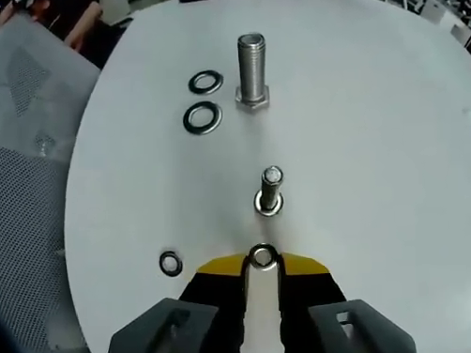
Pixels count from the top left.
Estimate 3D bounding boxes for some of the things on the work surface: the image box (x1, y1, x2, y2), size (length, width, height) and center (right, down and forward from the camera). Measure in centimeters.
- large metal hex bolt: [236, 33, 269, 112]; [2.6, 2.1, 6.7]; [1.2, -7.4, 13.8] cm

